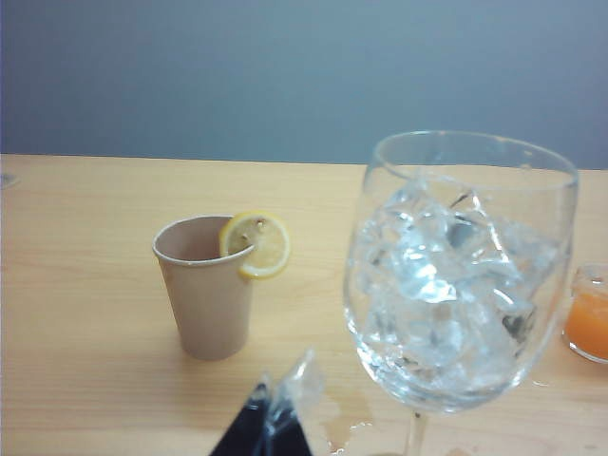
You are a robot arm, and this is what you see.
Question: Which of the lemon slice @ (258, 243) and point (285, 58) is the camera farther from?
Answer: Point (285, 58) is further away.

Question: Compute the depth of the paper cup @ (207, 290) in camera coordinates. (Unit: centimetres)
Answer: 29.2cm, roughly.

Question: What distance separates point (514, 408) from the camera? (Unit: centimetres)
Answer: Estimated at 29.9cm.

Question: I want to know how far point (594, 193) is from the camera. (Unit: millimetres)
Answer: Looks like 689mm.

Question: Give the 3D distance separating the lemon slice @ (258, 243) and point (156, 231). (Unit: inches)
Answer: Around 10.4in.

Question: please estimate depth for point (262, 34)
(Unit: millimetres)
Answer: Roughly 667mm.

